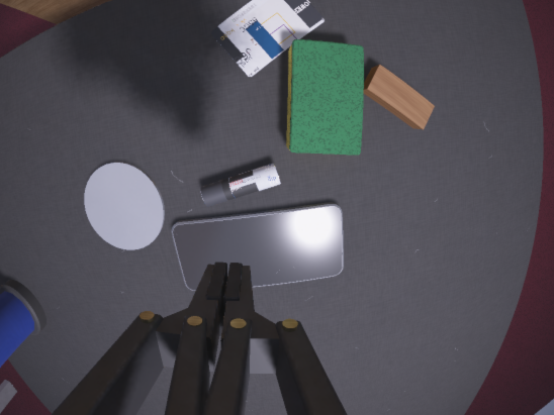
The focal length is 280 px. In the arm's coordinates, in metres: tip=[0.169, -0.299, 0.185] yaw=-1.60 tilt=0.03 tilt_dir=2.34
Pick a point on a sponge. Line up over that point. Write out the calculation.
Sponge: pixel (325, 97)
Spot straight below the gripper: (244, 198)
Gap right in the image: about 0.059 m
Gap up in the image: about 0.087 m
Image right, in the arm's axes = (cos(yaw), sin(yaw)) = (cos(-1.60), sin(-1.60)) = (-0.029, -1.000)
Image up, in the arm's axes = (-sin(yaw), cos(yaw)) = (1.000, -0.029)
Move = gap right * image right + gap up * image up = 0.059 * (-0.029, -1.000) + 0.087 * (1.000, -0.029) = (0.085, -0.062) m
Target = tip + move = (0.169, -0.299) + (0.085, -0.062) = (0.254, -0.361) m
Length of the move = sqrt(0.085^2 + (-0.062)^2) = 0.105 m
Lined up already (within 0.02 m)? 0.105 >= 0.02, so no
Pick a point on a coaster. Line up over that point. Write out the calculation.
Coaster: pixel (124, 205)
Spot straight below the gripper: (244, 198)
Gap right in the image: about -0.115 m
Gap up in the image: about -0.010 m
Image right, in the arm's axes = (cos(yaw), sin(yaw)) = (cos(-1.60), sin(-1.60)) = (-0.029, -1.000)
Image up, in the arm's axes = (-sin(yaw), cos(yaw)) = (1.000, -0.029)
Move = gap right * image right + gap up * image up = -0.115 * (-0.029, -1.000) + (-0.010) * (1.000, -0.029) = (-0.007, 0.115) m
Target = tip + move = (0.169, -0.299) + (-0.007, 0.115) = (0.162, -0.184) m
Length of the move = sqrt((-0.007)^2 + 0.115^2) = 0.115 m
Lined up already (within 0.02 m)? 0.115 >= 0.02, so no
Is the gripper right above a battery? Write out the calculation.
Battery: pixel (240, 185)
Spot straight below the gripper: (244, 198)
Gap right in the image: about -0.003 m
Gap up in the image: about 0.016 m
Image right, in the arm's axes = (cos(yaw), sin(yaw)) = (cos(-1.60), sin(-1.60)) = (-0.029, -1.000)
Image up, in the arm's axes = (-sin(yaw), cos(yaw)) = (1.000, -0.029)
Move = gap right * image right + gap up * image up = -0.003 * (-0.029, -1.000) + 0.016 * (1.000, -0.029) = (0.016, 0.003) m
Target = tip + move = (0.169, -0.299) + (0.016, 0.003) = (0.185, -0.296) m
Length of the move = sqrt(0.016^2 + 0.003^2) = 0.016 m
Lined up (within 0.02 m)? 0.016 < 0.02, so yes
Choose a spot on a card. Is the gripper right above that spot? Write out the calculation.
Card: pixel (267, 26)
Spot straight below the gripper: (244, 198)
Gap right in the image: about 0.018 m
Gap up in the image: about 0.150 m
Image right, in the arm's axes = (cos(yaw), sin(yaw)) = (cos(-1.60), sin(-1.60)) = (-0.029, -1.000)
Image up, in the arm's axes = (-sin(yaw), cos(yaw)) = (1.000, -0.029)
Move = gap right * image right + gap up * image up = 0.018 * (-0.029, -1.000) + 0.150 * (1.000, -0.029) = (0.149, -0.022) m
Target = tip + move = (0.169, -0.299) + (0.149, -0.022) = (0.318, -0.321) m
Length of the move = sqrt(0.149^2 + (-0.022)^2) = 0.151 m
Lined up (within 0.02 m)? 0.151 >= 0.02, so no
